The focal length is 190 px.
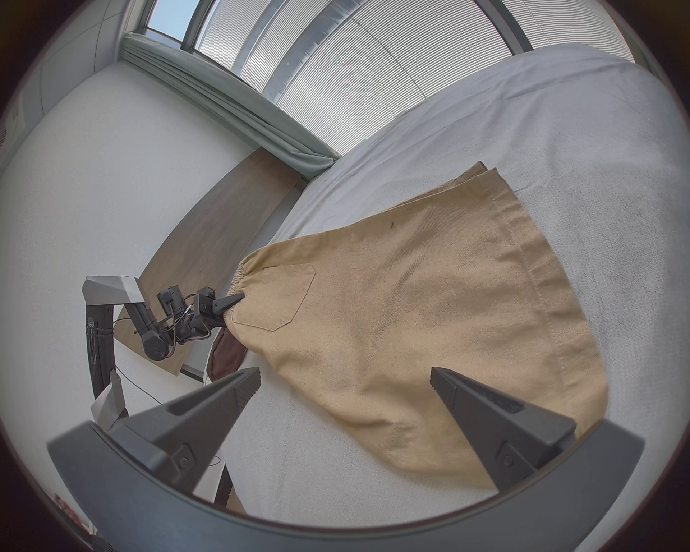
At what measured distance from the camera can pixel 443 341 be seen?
12.2 cm

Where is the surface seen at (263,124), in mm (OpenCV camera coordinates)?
(-525, -984, 939)

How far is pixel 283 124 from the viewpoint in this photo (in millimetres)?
956

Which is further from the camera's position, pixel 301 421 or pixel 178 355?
pixel 178 355

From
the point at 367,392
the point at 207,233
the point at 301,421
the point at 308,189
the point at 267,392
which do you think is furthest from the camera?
the point at 308,189

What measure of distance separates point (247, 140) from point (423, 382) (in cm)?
160.6

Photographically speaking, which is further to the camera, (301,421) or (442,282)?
(301,421)

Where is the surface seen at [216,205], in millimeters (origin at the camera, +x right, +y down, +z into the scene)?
(-731, -406, 903)

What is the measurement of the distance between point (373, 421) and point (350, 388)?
37 millimetres

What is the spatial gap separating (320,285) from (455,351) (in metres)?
0.19

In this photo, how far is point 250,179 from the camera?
1.06 meters

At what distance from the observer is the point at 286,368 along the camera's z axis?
0.20 meters

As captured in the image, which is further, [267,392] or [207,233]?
[207,233]

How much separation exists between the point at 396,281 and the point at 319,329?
0.337ft

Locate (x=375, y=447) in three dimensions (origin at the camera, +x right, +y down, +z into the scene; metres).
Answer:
(0.024, 0.128, 0.109)

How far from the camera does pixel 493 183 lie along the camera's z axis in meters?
0.14

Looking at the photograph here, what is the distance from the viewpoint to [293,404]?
20.0 cm

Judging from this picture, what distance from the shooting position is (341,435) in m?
0.14

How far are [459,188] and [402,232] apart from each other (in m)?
0.08

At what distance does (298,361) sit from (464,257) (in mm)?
196

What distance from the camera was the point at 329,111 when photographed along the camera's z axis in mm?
905

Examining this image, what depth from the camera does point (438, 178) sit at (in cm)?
23.3

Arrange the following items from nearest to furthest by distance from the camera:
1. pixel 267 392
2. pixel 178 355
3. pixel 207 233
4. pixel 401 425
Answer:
pixel 401 425 → pixel 267 392 → pixel 178 355 → pixel 207 233
